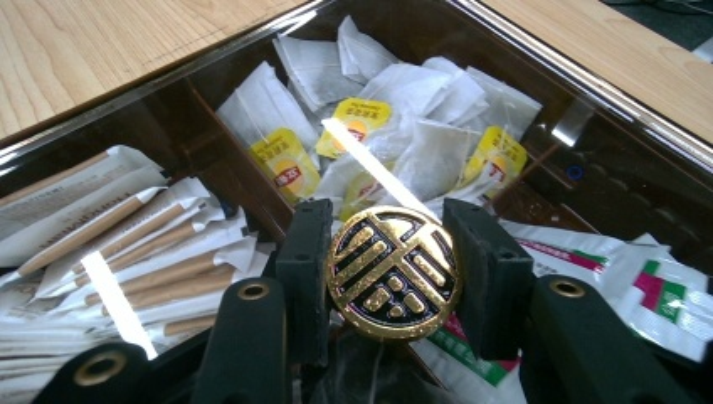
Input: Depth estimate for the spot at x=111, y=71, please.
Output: around 235 millimetres
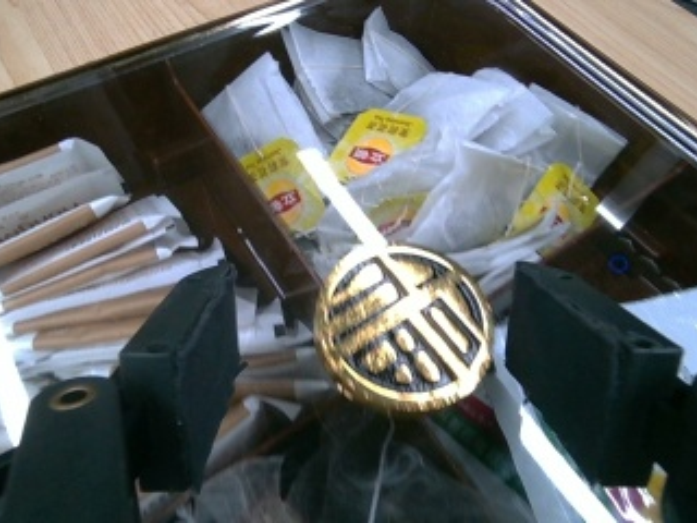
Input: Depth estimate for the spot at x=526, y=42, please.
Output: around 182 millimetres
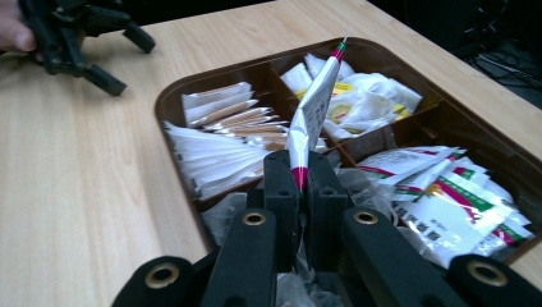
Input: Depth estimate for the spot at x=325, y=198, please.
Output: around 78 millimetres
